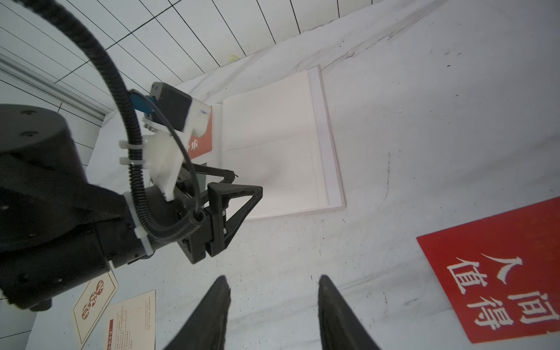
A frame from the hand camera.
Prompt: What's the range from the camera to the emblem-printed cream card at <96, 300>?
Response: approximately 419 millimeters

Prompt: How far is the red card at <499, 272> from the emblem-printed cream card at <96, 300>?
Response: approximately 659 millimeters

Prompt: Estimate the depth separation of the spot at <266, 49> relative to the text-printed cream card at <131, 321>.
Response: approximately 83 millimeters

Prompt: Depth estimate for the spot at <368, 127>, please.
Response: approximately 288 millimeters

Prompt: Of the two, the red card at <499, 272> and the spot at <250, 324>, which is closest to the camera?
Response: the red card at <499, 272>

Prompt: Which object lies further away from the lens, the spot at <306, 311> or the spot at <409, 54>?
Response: the spot at <409, 54>

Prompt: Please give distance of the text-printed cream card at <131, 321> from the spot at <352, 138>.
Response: approximately 488 millimeters

